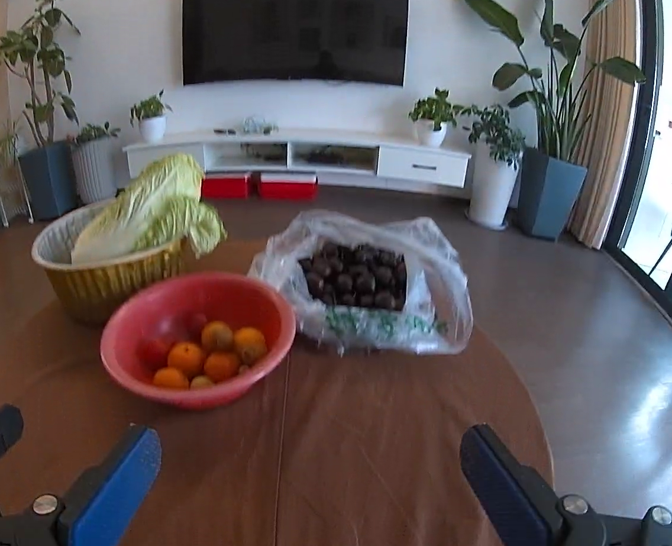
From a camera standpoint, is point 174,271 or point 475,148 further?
point 475,148

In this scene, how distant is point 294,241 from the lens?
47.6cm

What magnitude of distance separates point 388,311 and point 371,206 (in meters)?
1.849

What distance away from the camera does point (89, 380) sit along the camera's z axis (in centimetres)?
31.5

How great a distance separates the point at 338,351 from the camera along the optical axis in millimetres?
387

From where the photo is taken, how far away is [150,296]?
1.215 feet

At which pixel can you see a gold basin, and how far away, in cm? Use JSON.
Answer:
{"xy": [102, 280], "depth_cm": 36.0}

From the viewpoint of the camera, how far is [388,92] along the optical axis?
2064mm

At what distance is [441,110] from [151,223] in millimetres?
1908

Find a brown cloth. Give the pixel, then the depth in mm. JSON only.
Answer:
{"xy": [368, 505], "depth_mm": 239}

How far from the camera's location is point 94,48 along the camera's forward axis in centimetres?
168.3

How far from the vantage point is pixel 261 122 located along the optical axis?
2.111m

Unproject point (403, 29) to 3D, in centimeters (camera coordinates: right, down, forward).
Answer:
(43.2, -149.6, 182.6)

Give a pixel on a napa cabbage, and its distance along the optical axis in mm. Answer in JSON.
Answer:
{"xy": [149, 215], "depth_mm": 393}

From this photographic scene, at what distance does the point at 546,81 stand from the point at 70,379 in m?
2.667

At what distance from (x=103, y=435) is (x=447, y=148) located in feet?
7.214

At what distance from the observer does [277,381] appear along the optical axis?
13.73 inches

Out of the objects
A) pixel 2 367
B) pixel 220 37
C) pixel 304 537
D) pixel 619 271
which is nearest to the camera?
pixel 304 537

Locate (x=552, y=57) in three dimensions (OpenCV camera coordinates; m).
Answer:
(1.406, -1.445, 1.733)

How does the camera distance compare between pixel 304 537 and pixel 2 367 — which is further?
pixel 2 367

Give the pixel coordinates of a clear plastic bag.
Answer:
(445, 298)
